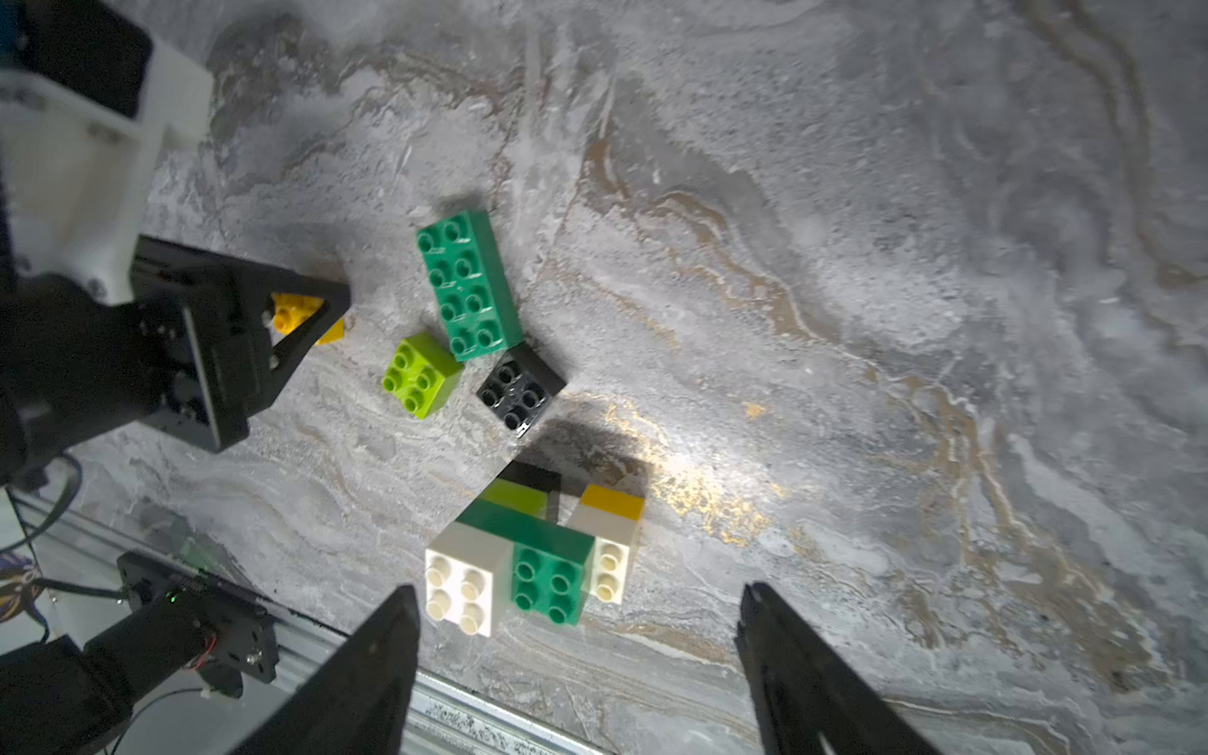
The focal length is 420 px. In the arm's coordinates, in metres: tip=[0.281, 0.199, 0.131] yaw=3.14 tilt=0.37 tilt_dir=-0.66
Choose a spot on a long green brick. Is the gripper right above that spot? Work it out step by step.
Long green brick: at (551, 554)
Going straight down, the gripper lands at: (663, 418)
Gap right in the picture ~ -0.038 m
Gap up in the picture ~ -0.043 m
Picture right, in the arm's axes = (cos(yaw), sin(yaw)) = (cos(3.14), sin(3.14)) = (-1.000, 0.002)
Picture up, in the arm's axes = (-sin(yaw), cos(yaw)) = (-0.002, -1.000)
Move = gap right * picture right + gap up * picture up = -0.038 * (-1.000, 0.002) + (-0.043) * (-0.002, -1.000) = (0.038, 0.043) m
New position = tip + move = (0.281, 0.199) + (0.038, 0.043) = (0.319, 0.242) m
Distance to move = sqrt(0.038**2 + 0.043**2) = 0.057 m
Lined up (within 0.02 m)? 0.057 >= 0.02, so no
